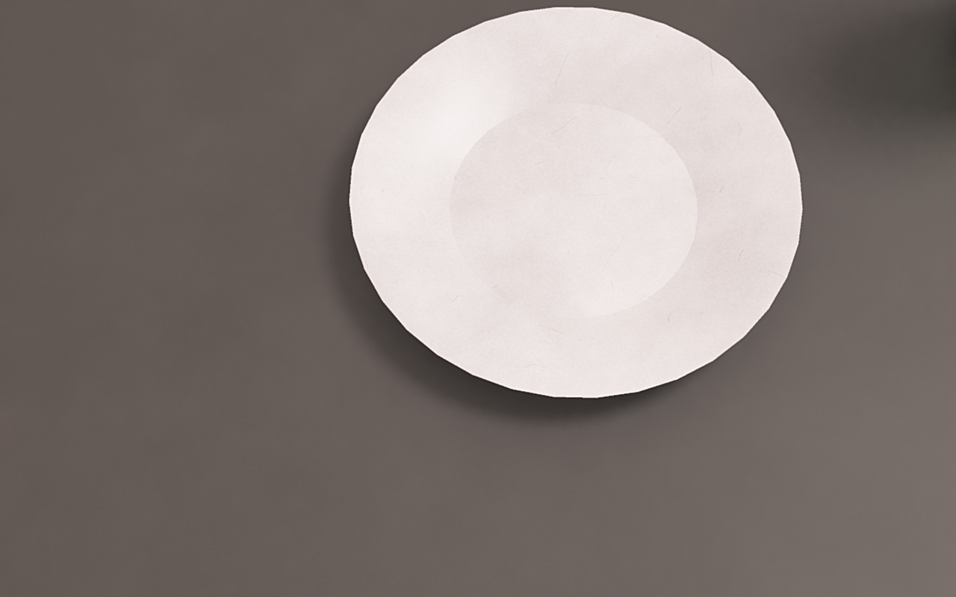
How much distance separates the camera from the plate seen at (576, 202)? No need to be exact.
496mm
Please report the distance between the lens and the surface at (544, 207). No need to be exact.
496mm
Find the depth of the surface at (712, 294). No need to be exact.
471mm
